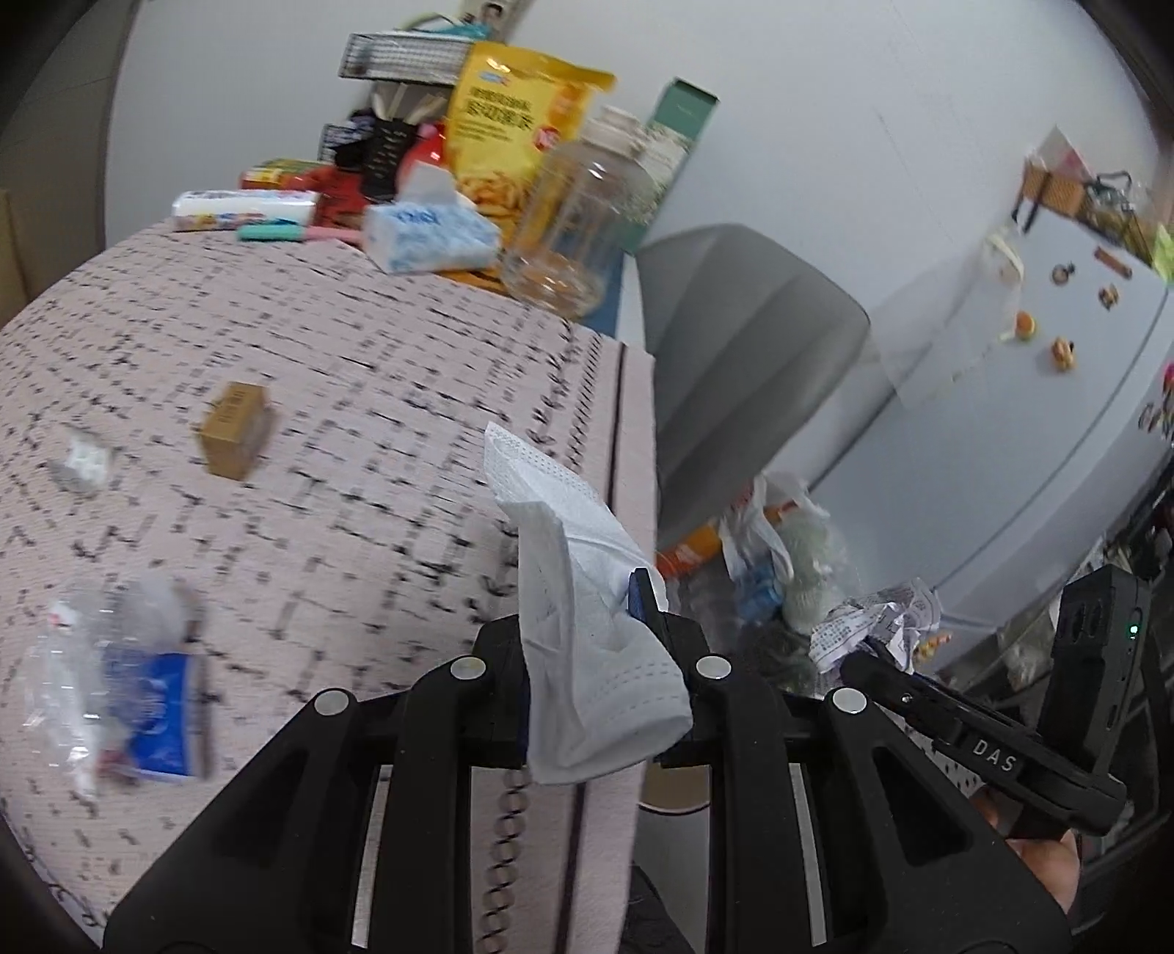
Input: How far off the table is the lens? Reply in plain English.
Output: The lens's height over the table is 8 in.
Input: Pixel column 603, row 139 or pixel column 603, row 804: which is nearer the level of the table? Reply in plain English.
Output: The one that's lower is pixel column 603, row 804.
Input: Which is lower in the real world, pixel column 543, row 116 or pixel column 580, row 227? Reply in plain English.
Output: Of pixel column 543, row 116 and pixel column 580, row 227, pixel column 580, row 227 is lower.
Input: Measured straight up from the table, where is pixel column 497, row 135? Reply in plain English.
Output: Measured up from the table, pixel column 497, row 135 is at 6 in.
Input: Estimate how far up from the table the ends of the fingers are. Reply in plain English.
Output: The tool tip's height over the table is 4 in.
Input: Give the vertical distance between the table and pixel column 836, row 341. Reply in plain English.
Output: Relative to the table, the height of pixel column 836, row 341 is 4 in.
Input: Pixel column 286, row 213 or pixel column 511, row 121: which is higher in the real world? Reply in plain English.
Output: Of pixel column 286, row 213 and pixel column 511, row 121, pixel column 511, row 121 is higher.
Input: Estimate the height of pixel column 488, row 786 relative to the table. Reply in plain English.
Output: Pixel column 488, row 786 is 0 in above the table.
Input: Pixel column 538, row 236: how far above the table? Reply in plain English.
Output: Relative to the table, the height of pixel column 538, row 236 is 3 in.
